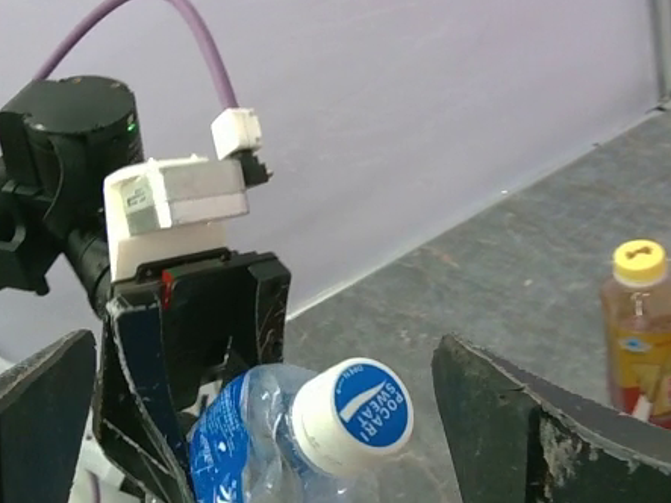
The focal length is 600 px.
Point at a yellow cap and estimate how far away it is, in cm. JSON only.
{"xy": [639, 258], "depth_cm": 39.1}
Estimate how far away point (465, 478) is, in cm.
12.7
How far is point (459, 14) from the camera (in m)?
0.71
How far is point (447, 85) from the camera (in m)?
0.76
